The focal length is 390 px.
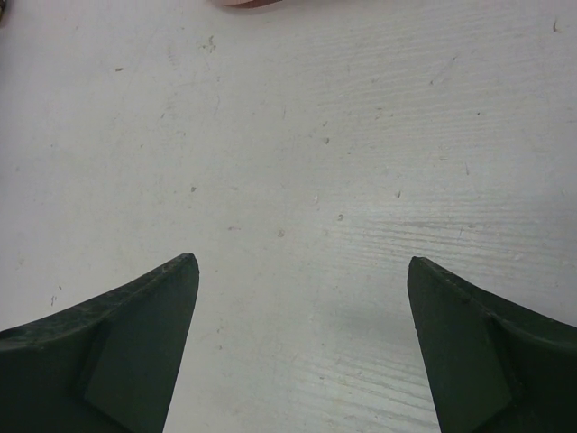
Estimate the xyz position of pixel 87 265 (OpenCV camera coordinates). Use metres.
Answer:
(-0.186, 0.045, 0.370)

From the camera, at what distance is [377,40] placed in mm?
248

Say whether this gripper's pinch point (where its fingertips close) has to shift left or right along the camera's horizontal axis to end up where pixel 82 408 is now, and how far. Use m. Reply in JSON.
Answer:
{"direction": "left", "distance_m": 0.044}

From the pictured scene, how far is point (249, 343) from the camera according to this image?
25.7 centimetres

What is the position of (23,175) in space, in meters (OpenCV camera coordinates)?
(-0.309, -0.048, 0.471)

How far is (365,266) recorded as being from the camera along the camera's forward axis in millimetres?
224

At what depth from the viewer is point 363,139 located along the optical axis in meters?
0.24

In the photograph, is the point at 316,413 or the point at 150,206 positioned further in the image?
the point at 150,206

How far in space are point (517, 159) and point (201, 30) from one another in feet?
0.92

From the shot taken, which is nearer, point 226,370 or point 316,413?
point 316,413

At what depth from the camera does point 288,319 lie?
9.64 inches

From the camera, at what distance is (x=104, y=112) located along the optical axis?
1.329ft

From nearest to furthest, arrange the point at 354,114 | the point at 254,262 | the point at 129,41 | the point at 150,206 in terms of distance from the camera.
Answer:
the point at 354,114
the point at 254,262
the point at 150,206
the point at 129,41

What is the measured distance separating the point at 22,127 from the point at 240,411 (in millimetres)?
455

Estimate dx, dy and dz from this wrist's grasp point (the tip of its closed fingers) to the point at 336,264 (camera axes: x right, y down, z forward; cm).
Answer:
(2.4, 1.1, 8.5)

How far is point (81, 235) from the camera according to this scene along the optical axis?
384 millimetres

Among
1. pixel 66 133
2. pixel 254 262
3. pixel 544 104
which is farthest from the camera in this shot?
pixel 66 133

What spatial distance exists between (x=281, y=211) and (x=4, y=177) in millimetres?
420

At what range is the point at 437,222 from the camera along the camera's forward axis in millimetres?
206

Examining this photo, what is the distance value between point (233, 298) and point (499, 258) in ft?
0.56

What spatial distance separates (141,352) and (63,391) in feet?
0.10

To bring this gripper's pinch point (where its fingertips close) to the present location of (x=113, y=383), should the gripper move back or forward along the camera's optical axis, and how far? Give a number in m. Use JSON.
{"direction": "back", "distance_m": 0.062}

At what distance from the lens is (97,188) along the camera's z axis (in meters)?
0.39

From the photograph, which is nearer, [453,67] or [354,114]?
[453,67]

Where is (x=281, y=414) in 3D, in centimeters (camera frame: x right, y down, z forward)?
(-0.4, 11.9, 23.5)

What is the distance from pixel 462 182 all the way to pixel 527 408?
153 millimetres

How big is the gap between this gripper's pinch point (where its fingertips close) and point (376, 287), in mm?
85
